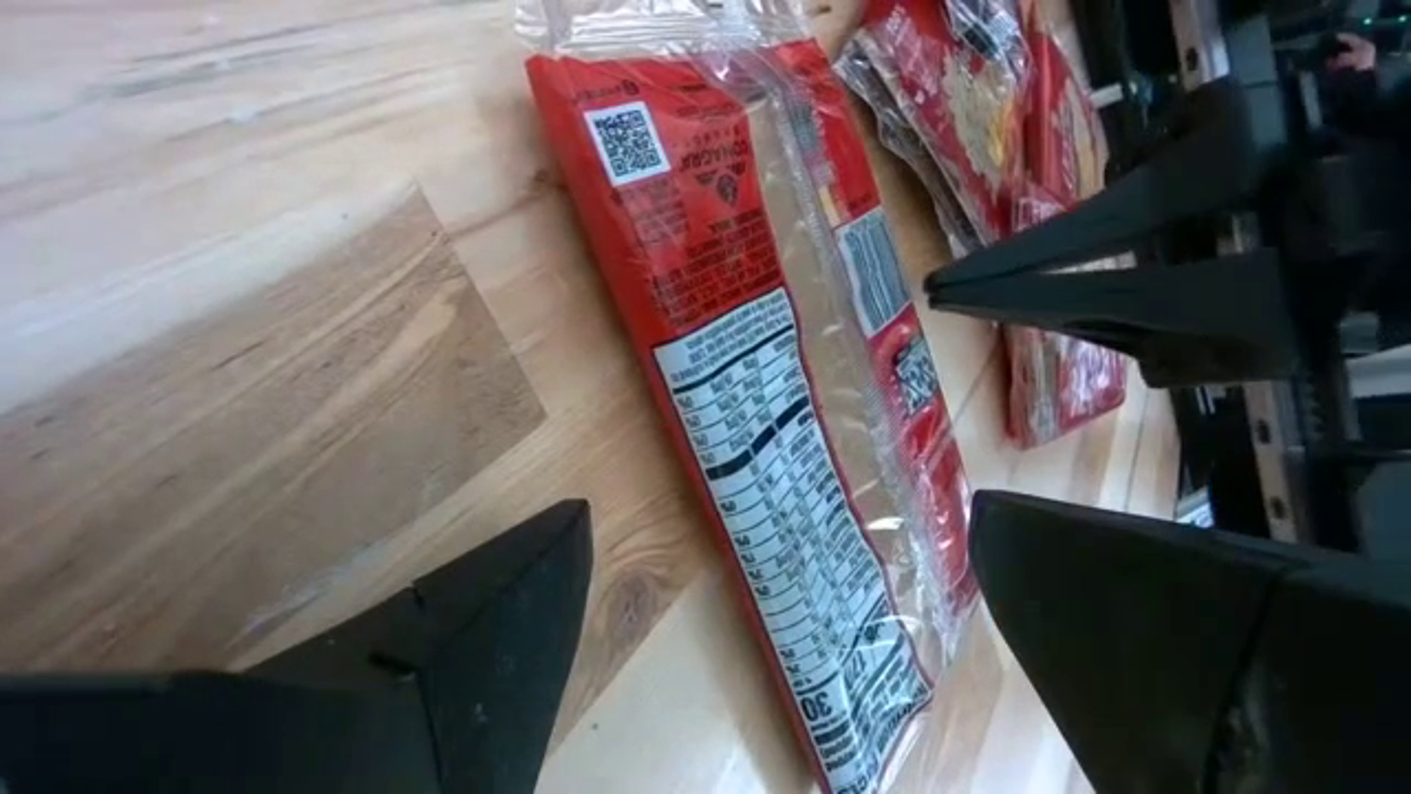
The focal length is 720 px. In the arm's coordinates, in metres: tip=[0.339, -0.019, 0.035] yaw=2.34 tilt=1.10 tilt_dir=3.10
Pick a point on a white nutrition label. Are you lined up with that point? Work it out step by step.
White nutrition label: at (733, 367)
Where the gripper would land if it went straight down: (621, 543)
Gap right in the picture ≈ 0.009 m
Gap up in the picture ≈ 0.033 m
Picture right, in the arm's axes = (cos(yaw), sin(yaw)) = (cos(2.34), sin(2.34)) = (-0.696, 0.718)
Picture up, in the arm's axes = (-sin(yaw), cos(yaw)) = (-0.718, -0.696)
Move = gap right × picture right + gap up × picture up = 0.009 × (-0.696, 0.718) + 0.033 × (-0.718, -0.696) = (-0.030, -0.017) m
New position = tip + move = (0.339, -0.019) + (-0.030, -0.017) = (0.309, -0.036) m
Length of the move = √((-0.030)² + (-0.017)²) = 0.034 m
Lined up (within 0.02 m)? 0.034 ≥ 0.02, so no
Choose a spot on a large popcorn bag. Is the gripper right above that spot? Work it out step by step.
Large popcorn bag: at (688, 91)
Where the gripper would land if it went straight down: (621, 543)
Gap right in the picture ≈ -0.010 m (measured in the arm's xy plane; from this camera angle, the point appears right of the landing spot)
Gap up in the picture ≈ 0.080 m
Picture right, in the arm's axes = (cos(yaw), sin(yaw)) = (cos(2.34), sin(2.34)) = (-0.696, 0.718)
Picture up, in the arm's axes = (-sin(yaw), cos(yaw)) = (-0.718, -0.696)
Move = gap right × picture right + gap up × picture up = -0.010 × (-0.696, 0.718) + 0.080 × (-0.718, -0.696) = (-0.050, -0.063) m
New position = tip + move = (0.339, -0.019) + (-0.050, -0.063) = (0.289, -0.082) m
Length of the move = √((-0.050)² + (-0.063)²) = 0.080 m
Lined up (within 0.02 m)? 0.080 ≥ 0.02, so no
